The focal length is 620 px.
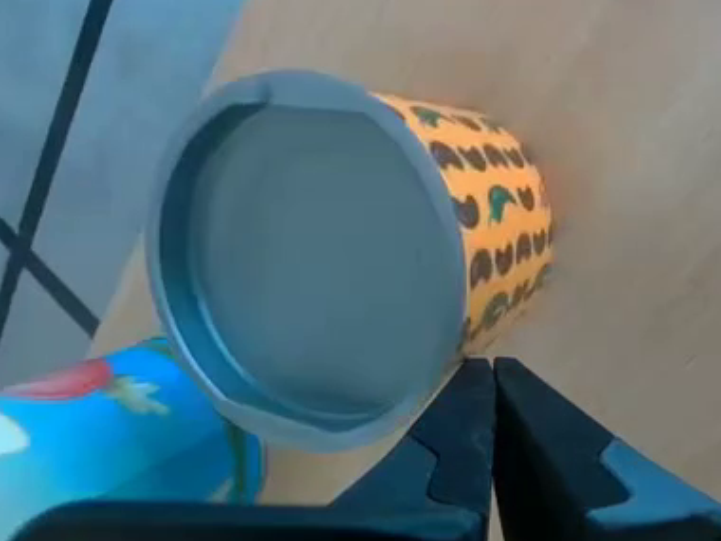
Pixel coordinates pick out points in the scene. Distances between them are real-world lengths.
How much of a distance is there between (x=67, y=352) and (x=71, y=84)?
77.2 centimetres

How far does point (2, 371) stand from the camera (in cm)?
213.3

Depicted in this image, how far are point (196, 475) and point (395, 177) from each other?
4.34 inches

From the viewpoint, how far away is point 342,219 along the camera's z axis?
0.114m

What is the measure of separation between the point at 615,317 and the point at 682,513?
0.084 m

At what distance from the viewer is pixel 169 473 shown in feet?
0.546

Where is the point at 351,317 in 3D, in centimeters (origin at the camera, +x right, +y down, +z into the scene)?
(-0.1, 0.9, 11.7)

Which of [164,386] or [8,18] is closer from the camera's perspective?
[164,386]

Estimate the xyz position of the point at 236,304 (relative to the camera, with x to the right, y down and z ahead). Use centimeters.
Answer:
(-2.5, 0.7, 13.1)

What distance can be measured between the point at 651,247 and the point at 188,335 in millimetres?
99

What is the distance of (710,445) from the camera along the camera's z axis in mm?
124

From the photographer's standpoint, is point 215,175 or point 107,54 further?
point 107,54

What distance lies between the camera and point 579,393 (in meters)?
0.138

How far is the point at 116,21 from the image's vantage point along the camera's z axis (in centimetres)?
159.6

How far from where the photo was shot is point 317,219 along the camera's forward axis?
0.117m

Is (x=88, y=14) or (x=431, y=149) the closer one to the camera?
(x=431, y=149)

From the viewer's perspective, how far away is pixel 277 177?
119 millimetres

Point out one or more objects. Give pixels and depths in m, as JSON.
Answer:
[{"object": "orange can", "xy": [359, 253], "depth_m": 0.114}]
